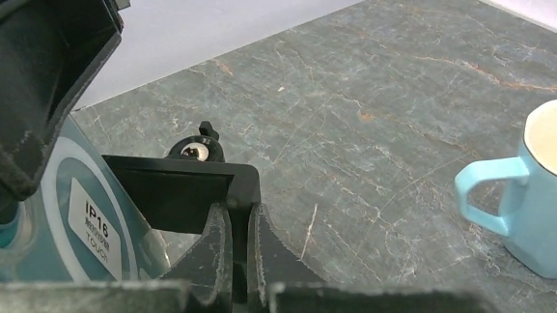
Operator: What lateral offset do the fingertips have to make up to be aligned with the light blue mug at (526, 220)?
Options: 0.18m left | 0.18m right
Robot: 0.18m right
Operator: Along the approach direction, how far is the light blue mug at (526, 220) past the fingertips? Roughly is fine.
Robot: 0.04m.
